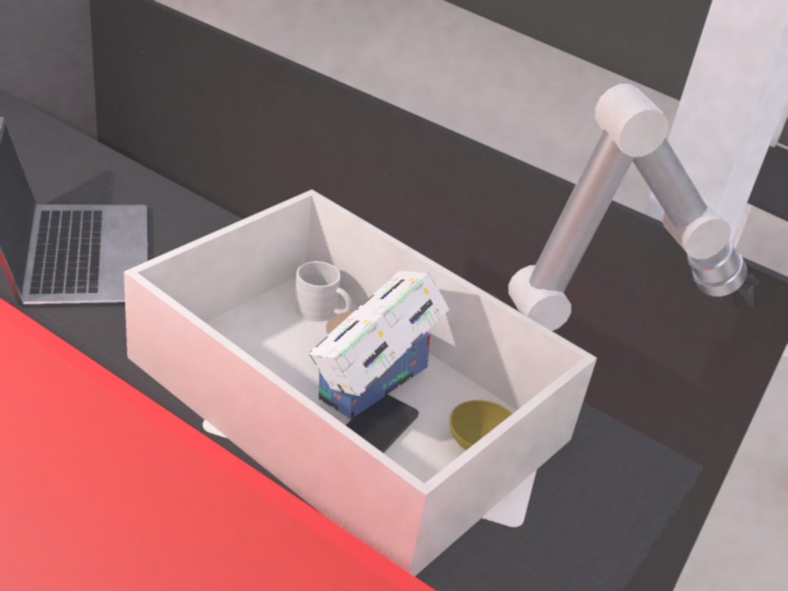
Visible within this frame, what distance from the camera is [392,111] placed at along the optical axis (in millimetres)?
2020

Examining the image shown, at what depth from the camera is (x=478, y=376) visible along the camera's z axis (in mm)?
1648

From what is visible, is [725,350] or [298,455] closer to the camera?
[298,455]

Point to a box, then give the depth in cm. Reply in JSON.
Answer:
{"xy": [378, 332], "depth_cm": 147.5}

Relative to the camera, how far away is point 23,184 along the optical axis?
1.827 m

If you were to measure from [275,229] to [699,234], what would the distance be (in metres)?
0.700

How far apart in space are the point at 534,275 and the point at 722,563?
1.266 metres

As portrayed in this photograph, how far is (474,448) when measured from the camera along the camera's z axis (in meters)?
1.296

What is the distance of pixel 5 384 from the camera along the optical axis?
3.948 feet

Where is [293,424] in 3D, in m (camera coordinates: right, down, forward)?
(-0.137, 0.175, 1.356)

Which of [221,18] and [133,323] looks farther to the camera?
[221,18]

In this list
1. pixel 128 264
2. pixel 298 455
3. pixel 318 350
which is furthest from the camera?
pixel 128 264

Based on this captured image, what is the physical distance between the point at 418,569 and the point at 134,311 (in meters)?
0.587

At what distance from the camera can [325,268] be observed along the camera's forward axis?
175.6 cm

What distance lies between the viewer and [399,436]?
5.020ft

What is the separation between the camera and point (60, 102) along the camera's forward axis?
8.177 ft

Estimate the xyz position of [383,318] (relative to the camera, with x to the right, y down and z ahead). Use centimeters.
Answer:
(-1.5, 3.5, 147.8)

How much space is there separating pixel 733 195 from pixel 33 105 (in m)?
1.732
